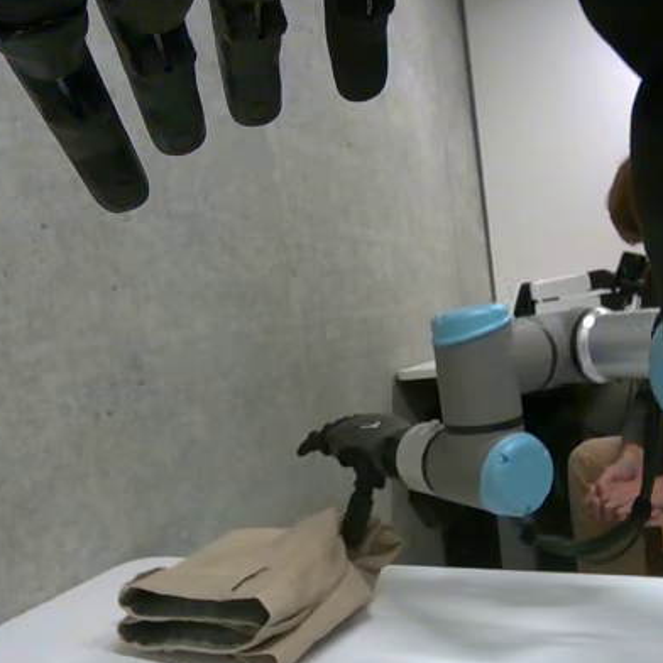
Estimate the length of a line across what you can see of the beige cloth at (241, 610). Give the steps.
Actual size ≈ 24.9 cm
Endpoints: (156, 651), (396, 537)
Size in pixels = sqrt((396 - 156)^2 + (651 - 537)^2) = 266 px
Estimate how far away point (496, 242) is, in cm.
280.9
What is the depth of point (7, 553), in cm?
77.0
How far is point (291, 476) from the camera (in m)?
1.336
